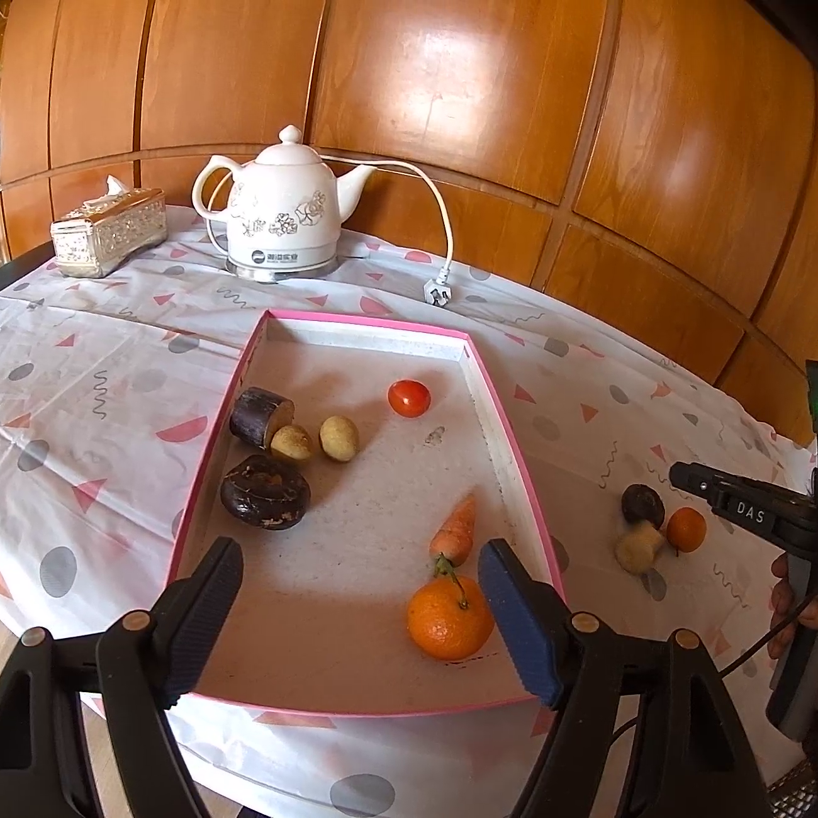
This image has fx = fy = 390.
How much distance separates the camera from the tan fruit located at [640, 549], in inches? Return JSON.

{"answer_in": 8.4}

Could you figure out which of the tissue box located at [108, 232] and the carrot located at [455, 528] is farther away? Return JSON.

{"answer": "tissue box"}

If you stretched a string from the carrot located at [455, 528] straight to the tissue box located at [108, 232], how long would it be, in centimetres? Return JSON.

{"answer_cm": 57.5}

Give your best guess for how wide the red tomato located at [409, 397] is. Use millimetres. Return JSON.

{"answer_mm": 32}

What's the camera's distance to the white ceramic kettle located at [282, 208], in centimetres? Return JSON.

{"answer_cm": 38.1}

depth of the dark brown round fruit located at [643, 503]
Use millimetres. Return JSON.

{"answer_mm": 244}

